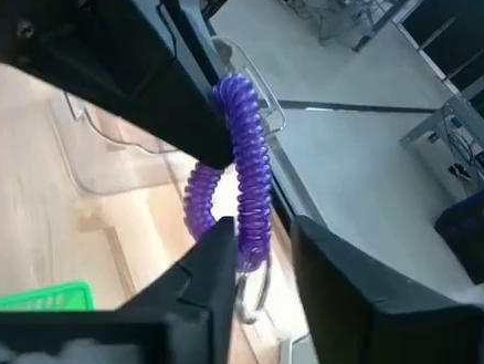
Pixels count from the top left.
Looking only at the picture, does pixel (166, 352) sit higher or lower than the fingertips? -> lower
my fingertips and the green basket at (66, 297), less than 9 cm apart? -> no
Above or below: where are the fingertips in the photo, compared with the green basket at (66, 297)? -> above
